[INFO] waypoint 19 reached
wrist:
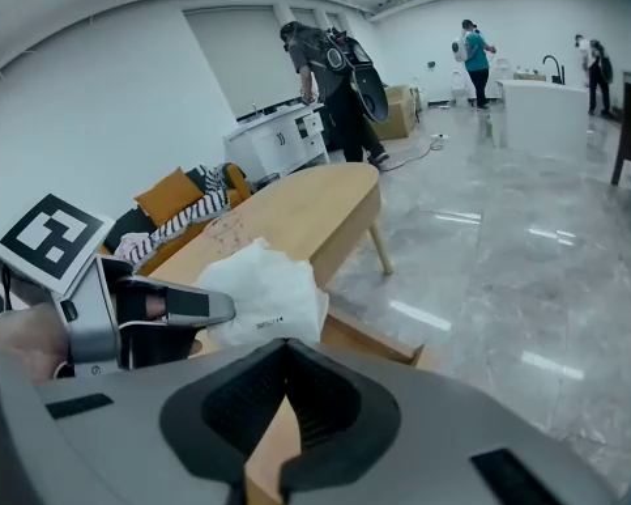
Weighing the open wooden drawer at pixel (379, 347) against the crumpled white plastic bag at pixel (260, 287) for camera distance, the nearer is the crumpled white plastic bag.
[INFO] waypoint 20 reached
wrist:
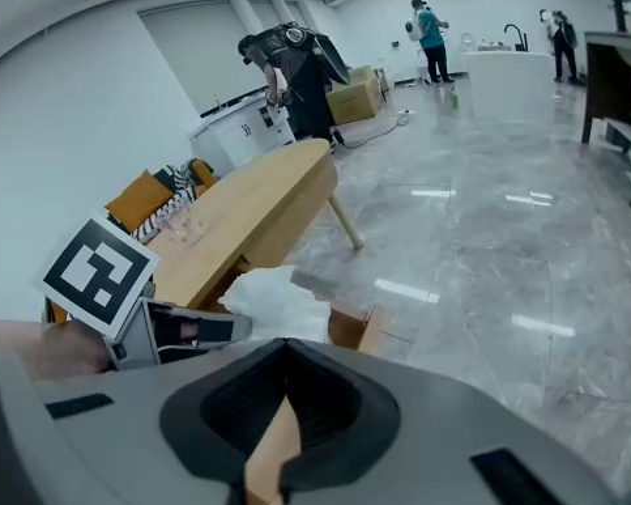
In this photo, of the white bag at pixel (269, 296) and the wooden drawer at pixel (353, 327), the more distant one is the wooden drawer.
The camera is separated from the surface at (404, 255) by 0.71 m.
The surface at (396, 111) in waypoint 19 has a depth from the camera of 2.11 m.
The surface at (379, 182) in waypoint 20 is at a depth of 1.11 m.
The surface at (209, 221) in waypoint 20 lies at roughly 0.42 m from the camera.
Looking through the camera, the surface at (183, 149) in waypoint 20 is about 1.62 m away.
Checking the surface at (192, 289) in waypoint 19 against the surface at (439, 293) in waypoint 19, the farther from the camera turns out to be the surface at (439, 293) in waypoint 19.
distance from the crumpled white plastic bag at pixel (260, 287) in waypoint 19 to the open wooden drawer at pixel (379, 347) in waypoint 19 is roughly 0.21 m
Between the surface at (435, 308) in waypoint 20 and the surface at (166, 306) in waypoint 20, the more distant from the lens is the surface at (435, 308) in waypoint 20.
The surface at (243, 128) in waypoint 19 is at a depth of 1.53 m.
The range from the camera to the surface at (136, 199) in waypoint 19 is 1.24 m.
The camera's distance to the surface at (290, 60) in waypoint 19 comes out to 2.24 m.
